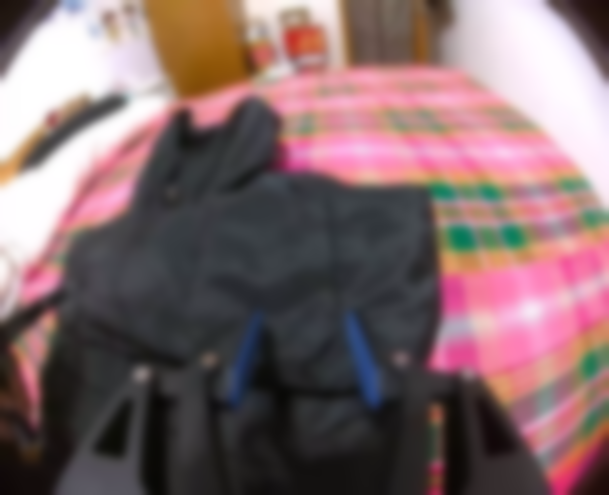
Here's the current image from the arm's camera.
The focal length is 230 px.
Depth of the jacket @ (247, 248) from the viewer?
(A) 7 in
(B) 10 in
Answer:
(A)
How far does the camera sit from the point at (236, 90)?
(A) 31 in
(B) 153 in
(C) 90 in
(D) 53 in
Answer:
(A)
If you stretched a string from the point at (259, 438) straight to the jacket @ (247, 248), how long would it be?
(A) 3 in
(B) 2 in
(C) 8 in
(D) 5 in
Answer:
(D)
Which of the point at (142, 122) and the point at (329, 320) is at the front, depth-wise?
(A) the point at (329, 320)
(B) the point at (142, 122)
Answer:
(A)
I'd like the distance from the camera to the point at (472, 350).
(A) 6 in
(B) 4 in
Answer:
(A)
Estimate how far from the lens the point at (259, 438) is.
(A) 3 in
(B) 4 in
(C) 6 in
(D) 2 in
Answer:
(B)
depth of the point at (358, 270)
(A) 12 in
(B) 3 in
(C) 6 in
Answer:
(C)
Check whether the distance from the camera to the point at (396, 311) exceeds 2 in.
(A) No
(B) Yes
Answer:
(B)
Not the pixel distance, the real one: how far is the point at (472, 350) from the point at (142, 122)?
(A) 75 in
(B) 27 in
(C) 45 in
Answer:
(C)
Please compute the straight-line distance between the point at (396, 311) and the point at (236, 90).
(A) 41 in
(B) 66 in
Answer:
(A)
